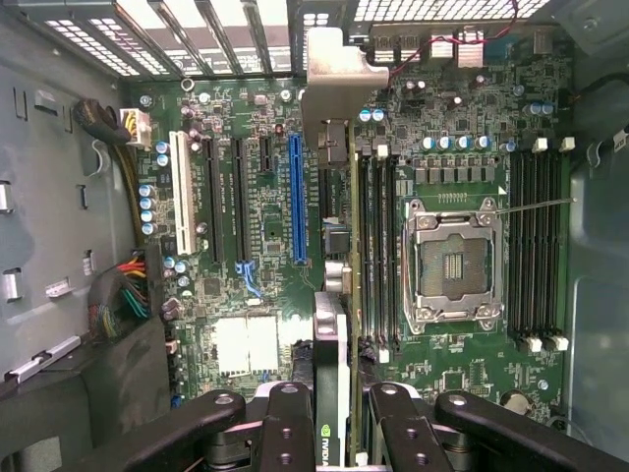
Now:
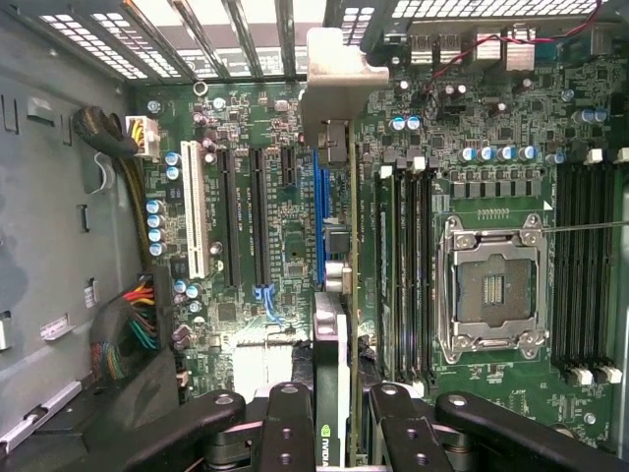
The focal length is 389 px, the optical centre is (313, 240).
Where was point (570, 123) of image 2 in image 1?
[521, 115]
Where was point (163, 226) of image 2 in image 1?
[154, 208]
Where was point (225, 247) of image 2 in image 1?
[210, 227]
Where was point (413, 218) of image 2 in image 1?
[379, 201]
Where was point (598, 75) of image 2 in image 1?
[545, 72]
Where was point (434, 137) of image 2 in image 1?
[398, 128]
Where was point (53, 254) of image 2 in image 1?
[56, 225]
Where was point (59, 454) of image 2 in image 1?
[61, 386]
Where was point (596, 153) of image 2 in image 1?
[541, 142]
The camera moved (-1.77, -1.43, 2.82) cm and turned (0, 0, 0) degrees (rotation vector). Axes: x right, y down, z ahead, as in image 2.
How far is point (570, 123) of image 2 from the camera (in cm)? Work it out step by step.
Same point in image 1: (521, 115)
Lens distortion: small
Corrected for the turn = (521, 115) rotated by (0, 0, 0) degrees = (521, 115)
Shift in x = 521 - 570 = -49 px
Pixels from centre = 521 - 313 = 208 px
Depth = (focal length * move right - pixels from centre * move ahead) / shift = (389 * (-1.77) - 208 * 2.82) / (-49) = (-688.53 - 586.56) / (-49) = -1275.09 / (-49) = 26.0 cm
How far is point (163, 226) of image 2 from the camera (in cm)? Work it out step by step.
Same point in image 1: (154, 208)
Lens distortion: small
Corrected for the turn = (154, 208) rotated by (0, 0, 0) degrees = (154, 208)
Shift in y = 208 - 226 = -18 px
Pixels from centre = 208 - 240 = -32 px
Depth = (focal length * move down - pixels from centre * move ahead) / shift = (389 * (-1.43) - (-32) * 2.82) / (-18) = (-556.27 - (-90.24)) / (-18) = -466.03 / (-18) = 25.9 cm
